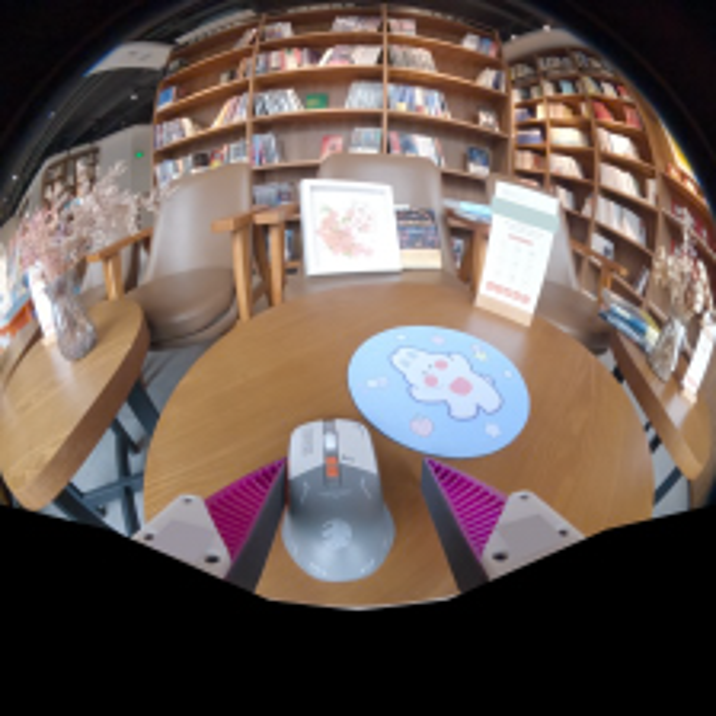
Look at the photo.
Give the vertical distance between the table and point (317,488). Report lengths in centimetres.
Around 6.4cm.
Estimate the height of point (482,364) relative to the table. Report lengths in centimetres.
Around 0.0cm.
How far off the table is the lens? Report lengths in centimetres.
Around 19.2cm.
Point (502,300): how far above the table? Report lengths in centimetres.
Around 2.2cm.
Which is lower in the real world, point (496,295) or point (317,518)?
Point (496,295).
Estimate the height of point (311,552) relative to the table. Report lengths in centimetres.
Around 2.9cm.
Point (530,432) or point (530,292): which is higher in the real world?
Point (530,292).
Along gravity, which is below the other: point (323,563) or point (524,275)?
Point (323,563).
